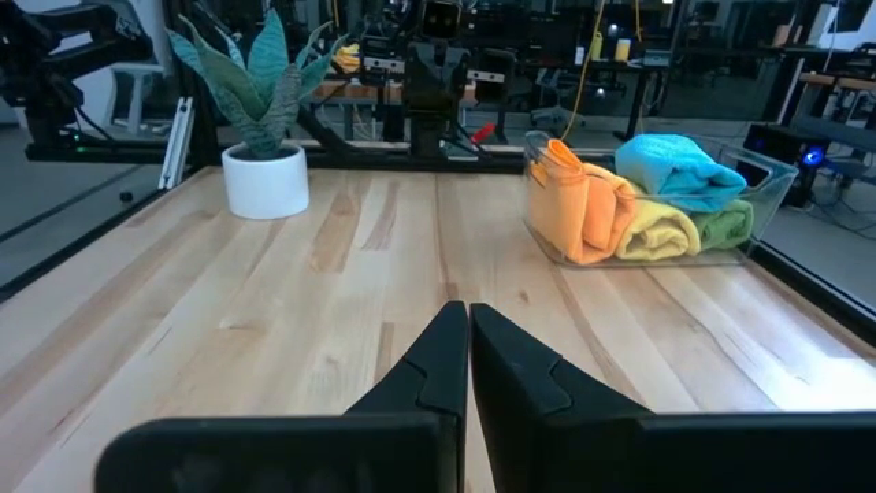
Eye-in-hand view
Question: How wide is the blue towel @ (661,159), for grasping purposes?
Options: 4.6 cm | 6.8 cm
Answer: 6.8 cm

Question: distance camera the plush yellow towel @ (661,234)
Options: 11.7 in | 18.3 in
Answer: 18.3 in

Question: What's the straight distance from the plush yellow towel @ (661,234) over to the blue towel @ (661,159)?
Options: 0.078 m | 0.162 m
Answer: 0.078 m

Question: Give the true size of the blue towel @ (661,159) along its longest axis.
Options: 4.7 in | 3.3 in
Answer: 4.7 in

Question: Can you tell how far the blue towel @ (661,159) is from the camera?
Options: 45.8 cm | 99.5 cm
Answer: 45.8 cm

